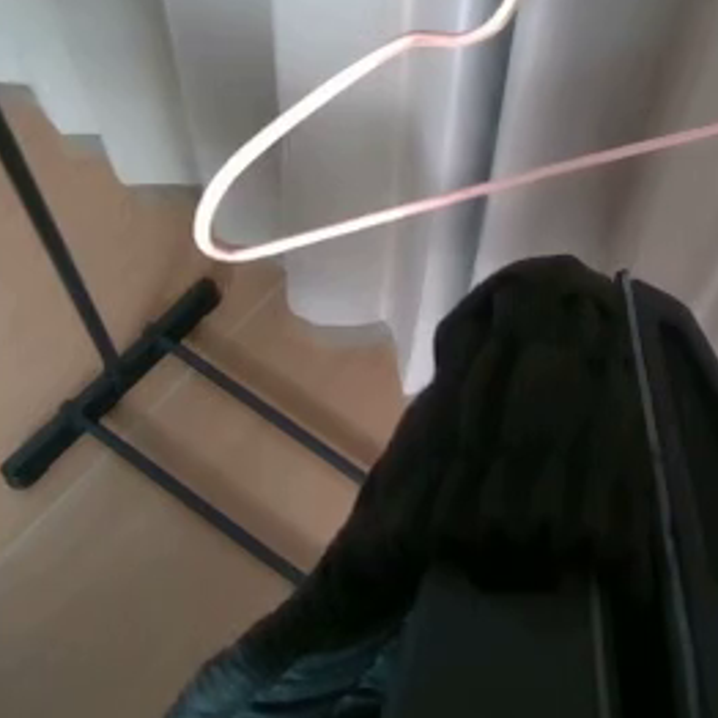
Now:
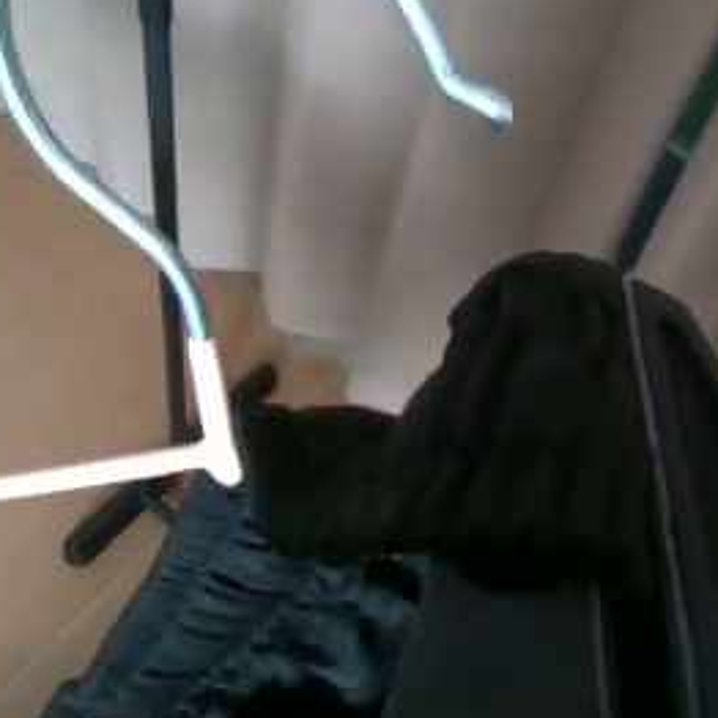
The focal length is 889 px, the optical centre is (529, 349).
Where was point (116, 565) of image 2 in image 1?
[58, 486]
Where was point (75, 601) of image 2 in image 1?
[19, 521]
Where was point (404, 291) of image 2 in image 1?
[317, 195]
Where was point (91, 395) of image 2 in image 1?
[36, 321]
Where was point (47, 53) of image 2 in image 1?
out of view
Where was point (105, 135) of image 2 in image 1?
[29, 54]
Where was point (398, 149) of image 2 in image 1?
[272, 41]
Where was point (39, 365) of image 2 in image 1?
out of view
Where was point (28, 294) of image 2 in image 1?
out of view
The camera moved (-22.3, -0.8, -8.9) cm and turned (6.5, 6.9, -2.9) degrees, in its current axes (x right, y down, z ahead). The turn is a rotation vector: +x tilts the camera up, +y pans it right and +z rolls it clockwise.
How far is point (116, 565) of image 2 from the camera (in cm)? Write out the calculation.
Same point in image 1: (58, 486)
Lens distortion: small
With the camera's turn undone = (58, 486) rotated by (-6.5, -6.9, 2.9) degrees = (-113, 577)
Parallax in x = -113 - 116 = -229 px
Pixels from centre = -113 - 529 = -642 px
Depth = (focal length × move right - pixels from centre × move ahead) / parallax = (889 × (-22.3) - (-642) × (-8.9)) / (-229) = (-19824.7 - 5713.8) / (-229) = -25538.5 / (-229) = 111.5 cm
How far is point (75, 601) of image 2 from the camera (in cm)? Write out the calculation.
Same point in image 1: (19, 521)
Lens distortion: small
With the camera's turn undone = (19, 521) rotated by (-6.5, -6.9, 2.9) degrees = (-165, 616)
Parallax in x = -165 - 75 = -240 px
Pixels from centre = -165 - 529 = -694 px
Depth = (focal length × move right - pixels from centre × move ahead) / parallax = (889 × (-22.3) - (-694) × (-8.9)) / (-240) = (-19824.7 - 6176.6) / (-240) = -26001.3 / (-240) = 108.3 cm
